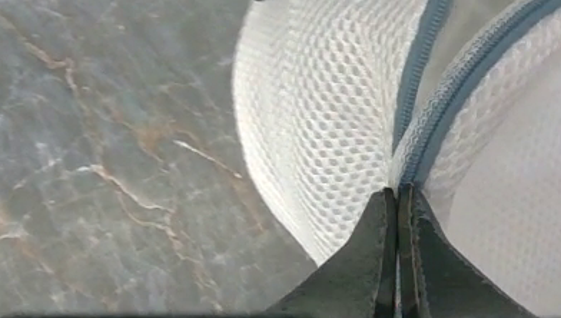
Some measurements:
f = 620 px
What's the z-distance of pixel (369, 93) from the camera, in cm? Roughly 17 cm.
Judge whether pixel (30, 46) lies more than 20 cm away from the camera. Yep.
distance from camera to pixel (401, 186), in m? Roughly 0.14 m.
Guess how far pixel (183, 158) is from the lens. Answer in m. Roughly 0.29 m.
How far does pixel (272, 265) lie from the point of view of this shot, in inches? Roughly 12 in.
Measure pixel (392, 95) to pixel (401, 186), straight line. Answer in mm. Roughly 31 mm.
